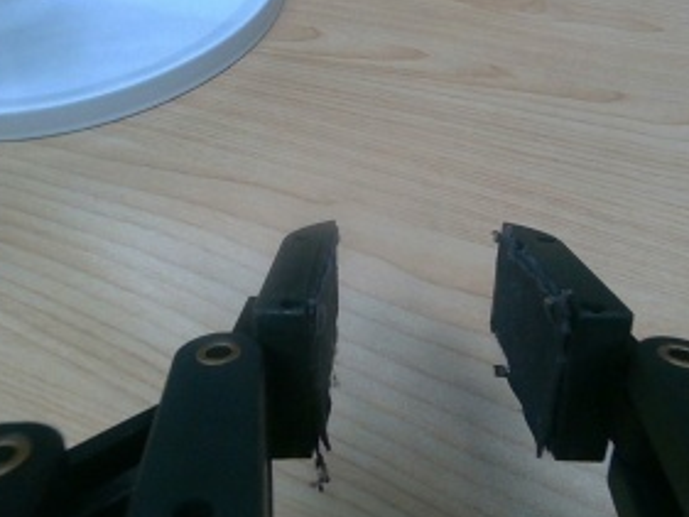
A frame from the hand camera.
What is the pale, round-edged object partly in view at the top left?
Possibly a plate or a lid
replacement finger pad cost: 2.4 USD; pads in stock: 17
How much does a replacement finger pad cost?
2.4 USD
I'm checking: pixel x=655, y=33 further than 10 centimetres from the camera?
Yes
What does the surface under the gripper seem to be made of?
Wood or wood laminate
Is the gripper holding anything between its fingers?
No
Now find how far the light wooden tabletop at x=609, y=99 is from pixel x=587, y=256.
8.4 centimetres
